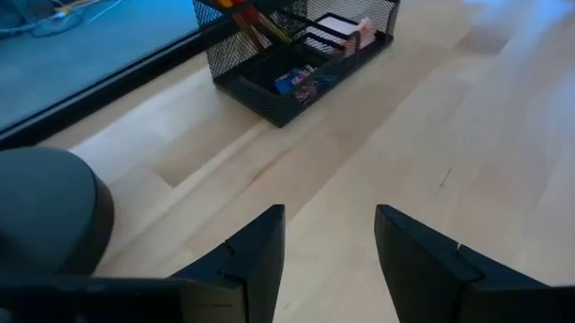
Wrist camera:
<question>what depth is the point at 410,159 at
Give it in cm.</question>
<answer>26.3 centimetres.</answer>
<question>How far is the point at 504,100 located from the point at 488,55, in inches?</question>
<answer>3.4 inches.</answer>
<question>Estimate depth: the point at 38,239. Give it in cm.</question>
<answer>19.9 centimetres.</answer>
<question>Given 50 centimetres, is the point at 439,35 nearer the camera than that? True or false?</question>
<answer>True.</answer>
